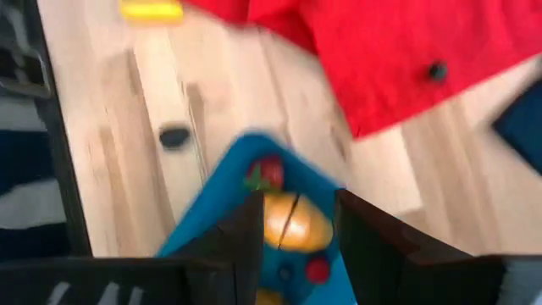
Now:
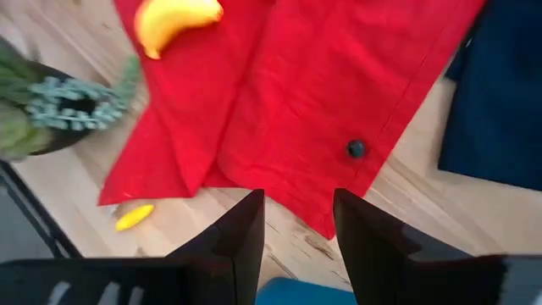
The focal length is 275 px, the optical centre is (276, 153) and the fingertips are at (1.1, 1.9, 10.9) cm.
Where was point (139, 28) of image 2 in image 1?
out of view
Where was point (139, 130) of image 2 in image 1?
out of view
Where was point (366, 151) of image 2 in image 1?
[443, 80]
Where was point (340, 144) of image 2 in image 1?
[422, 62]
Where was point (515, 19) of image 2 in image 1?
out of view
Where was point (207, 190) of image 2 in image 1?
[258, 29]
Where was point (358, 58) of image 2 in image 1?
out of view
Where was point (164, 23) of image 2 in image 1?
out of view
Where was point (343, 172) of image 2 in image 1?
[408, 87]
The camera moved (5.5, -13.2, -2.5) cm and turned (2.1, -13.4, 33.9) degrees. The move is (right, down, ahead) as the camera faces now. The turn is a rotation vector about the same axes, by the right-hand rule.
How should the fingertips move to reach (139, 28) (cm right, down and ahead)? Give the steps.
In image 1: out of view, so can't triangulate
Depth ≈ 26.3 cm
Right of the camera ≈ -13.3 cm
Down from the camera ≈ -12.1 cm
Offset = (right, down, depth) − fingertips = (-13.3, -12.1, 26.3) − (1.1, 1.9, 10.9) = (-14.4, -14.0, 15.4) cm
Would closing now pinch that exact spot? no
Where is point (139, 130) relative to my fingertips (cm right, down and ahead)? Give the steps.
In image 1: out of view, so can't triangulate
Depth ≈ 29.8 cm
Right of the camera ≈ -15.0 cm
Down from the camera ≈ -2.5 cm
Offset = (right, down, depth) − fingertips = (-15.0, -2.5, 29.8) − (1.1, 1.9, 10.9) = (-16.1, -4.4, 18.9) cm
Would closing now pinch that exact spot? no
